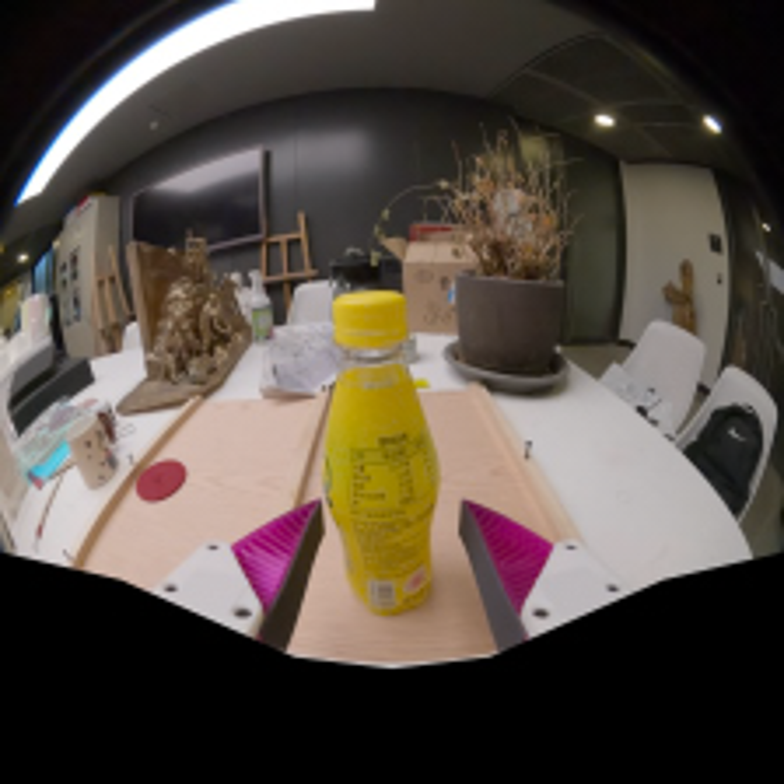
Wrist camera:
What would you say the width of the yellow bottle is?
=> 5.2 cm
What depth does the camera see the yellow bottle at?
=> 13.2 cm
